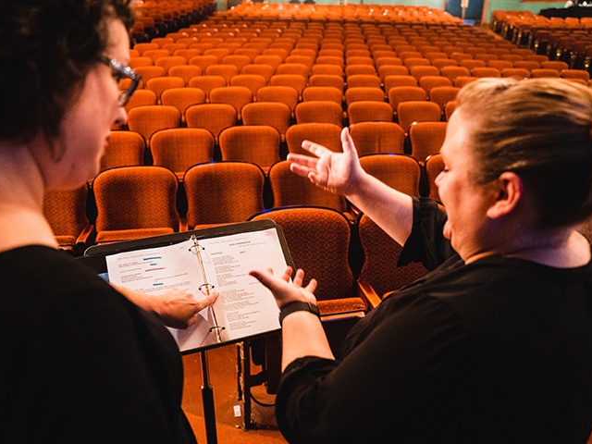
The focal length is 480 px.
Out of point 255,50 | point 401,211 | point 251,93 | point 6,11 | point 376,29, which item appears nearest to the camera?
point 6,11

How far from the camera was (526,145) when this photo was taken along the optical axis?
689 millimetres

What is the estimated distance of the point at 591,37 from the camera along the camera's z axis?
32.6 ft

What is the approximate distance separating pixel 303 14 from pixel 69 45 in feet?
47.3

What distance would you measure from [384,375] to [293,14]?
1414 cm

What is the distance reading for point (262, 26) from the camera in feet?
33.6

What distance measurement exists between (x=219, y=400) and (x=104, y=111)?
1694 millimetres

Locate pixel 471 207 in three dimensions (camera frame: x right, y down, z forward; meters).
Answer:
(0.30, -0.02, 0.80)

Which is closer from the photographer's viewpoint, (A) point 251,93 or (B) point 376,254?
(B) point 376,254

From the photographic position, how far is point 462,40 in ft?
30.5

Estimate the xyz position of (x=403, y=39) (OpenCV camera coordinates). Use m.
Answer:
(2.08, -3.52, 9.18)

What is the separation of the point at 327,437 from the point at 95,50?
66 centimetres

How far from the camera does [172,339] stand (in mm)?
675

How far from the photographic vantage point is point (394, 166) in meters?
2.85

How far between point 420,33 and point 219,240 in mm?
9955

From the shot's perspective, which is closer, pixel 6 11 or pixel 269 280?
pixel 6 11

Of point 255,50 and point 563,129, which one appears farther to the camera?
point 255,50

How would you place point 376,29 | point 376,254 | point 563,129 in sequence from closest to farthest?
point 563,129, point 376,254, point 376,29

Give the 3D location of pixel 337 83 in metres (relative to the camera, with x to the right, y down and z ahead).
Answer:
(0.47, -1.59, 5.46)

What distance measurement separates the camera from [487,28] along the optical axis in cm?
1543

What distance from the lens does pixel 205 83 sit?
5112mm

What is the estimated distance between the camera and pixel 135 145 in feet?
10.5

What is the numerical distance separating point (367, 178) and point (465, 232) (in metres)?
0.53
